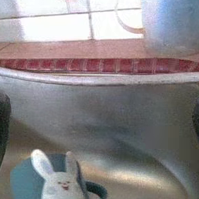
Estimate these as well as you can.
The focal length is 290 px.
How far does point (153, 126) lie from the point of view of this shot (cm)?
30.5 cm, roughly.
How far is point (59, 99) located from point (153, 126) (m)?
About 0.112 m, straight-line.
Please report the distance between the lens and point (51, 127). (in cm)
The depth is 36.7 cm.
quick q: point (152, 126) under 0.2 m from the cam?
No
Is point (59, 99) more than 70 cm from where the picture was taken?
No
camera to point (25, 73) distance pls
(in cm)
Estimated at 32.6 cm.
